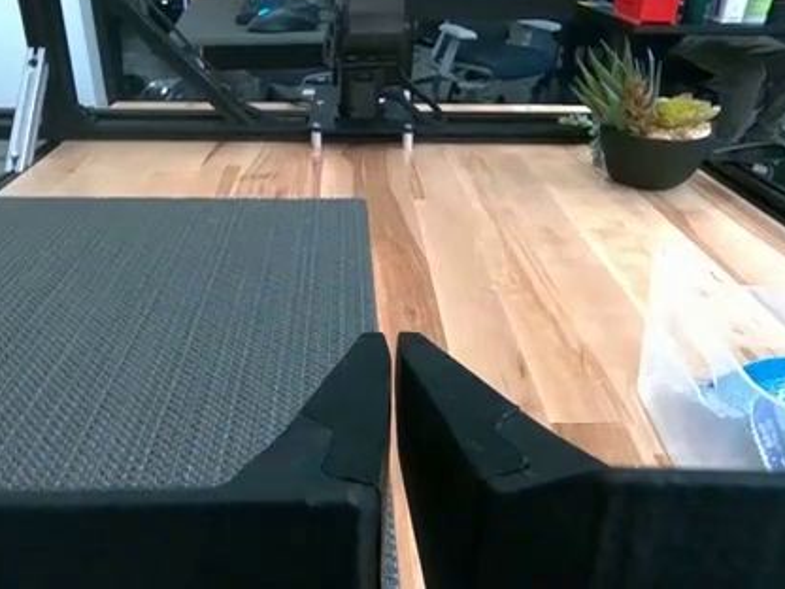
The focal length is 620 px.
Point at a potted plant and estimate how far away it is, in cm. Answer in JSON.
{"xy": [653, 129], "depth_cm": 58.0}
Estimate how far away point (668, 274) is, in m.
0.439
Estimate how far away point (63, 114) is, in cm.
71.8
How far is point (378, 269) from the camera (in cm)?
45.5
